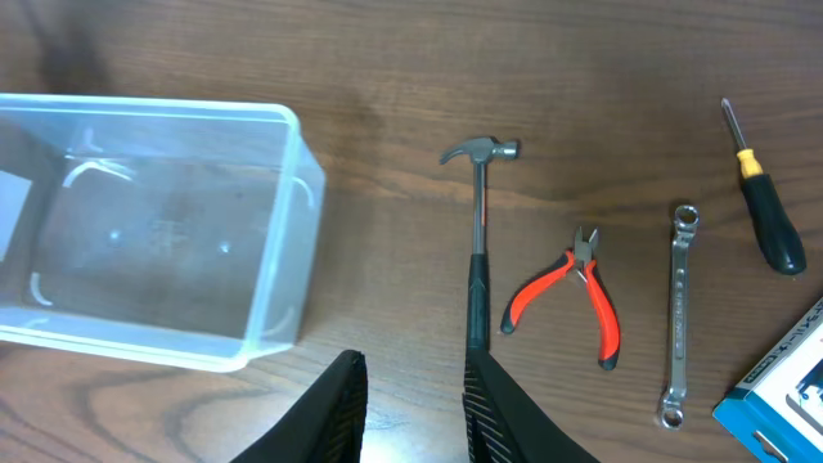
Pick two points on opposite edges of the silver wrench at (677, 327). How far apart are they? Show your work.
Real size ≈ 16.8 cm
Opposite edges: (670, 428), (687, 205)
Size in the image = sqrt((687 - 670)^2 + (428 - 205)^2) = 224 px
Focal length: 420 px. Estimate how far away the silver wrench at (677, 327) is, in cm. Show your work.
Distance = focal length * real size / size in the image = 420 * 16.8 / 224 = 31.5 cm
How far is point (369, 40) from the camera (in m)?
0.420
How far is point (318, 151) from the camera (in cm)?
39.6
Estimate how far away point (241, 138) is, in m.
0.351
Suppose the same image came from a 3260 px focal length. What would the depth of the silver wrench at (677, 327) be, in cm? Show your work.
Distance = focal length * real size / size in the image = 3260 * 16.8 / 224 = 244.5 cm
